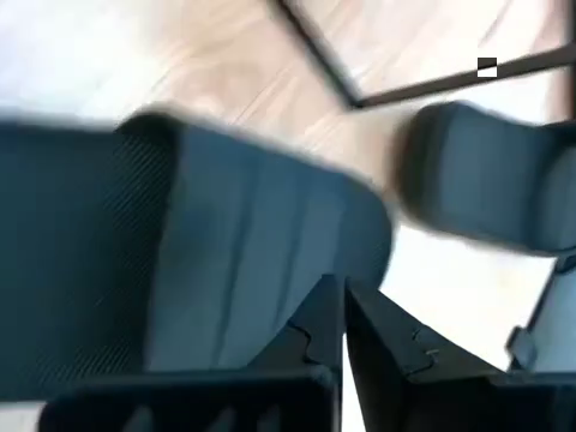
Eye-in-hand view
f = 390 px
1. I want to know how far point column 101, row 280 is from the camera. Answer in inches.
~5.9 in.
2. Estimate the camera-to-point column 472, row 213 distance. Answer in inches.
~10.0 in.
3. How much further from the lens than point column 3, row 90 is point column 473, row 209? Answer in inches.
~4.6 in.
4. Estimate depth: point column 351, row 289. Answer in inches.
~3.6 in.
